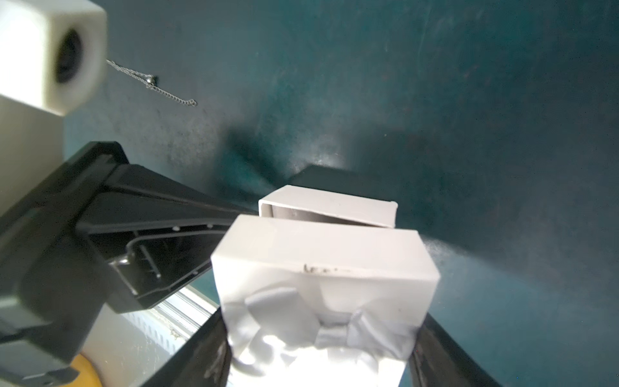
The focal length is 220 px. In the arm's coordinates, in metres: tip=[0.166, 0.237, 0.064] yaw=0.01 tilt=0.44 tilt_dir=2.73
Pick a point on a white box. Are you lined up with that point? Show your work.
White box: pixel (362, 213)
Where the gripper would land: (316, 313)
Gap right in the picture ≈ 0.011 m
Gap up in the picture ≈ 0.035 m
Picture right, in the arm's axes = (cos(yaw), sin(yaw)) = (cos(0.01), sin(0.01)) = (1.000, 0.010)
Picture up, in the arm's axes = (-sin(yaw), cos(yaw)) = (-0.010, 1.000)
Move = gap right × picture right + gap up × picture up = 0.011 × (1.000, 0.010) + 0.035 × (-0.010, 1.000) = (0.011, 0.035) m
New position = tip + move = (0.166, 0.237) + (0.011, 0.035) = (0.177, 0.272) m
Length of the move = √(0.011² + 0.035²) = 0.037 m
Lined up (within 0.02 m)? 0.037 ≥ 0.02, so no
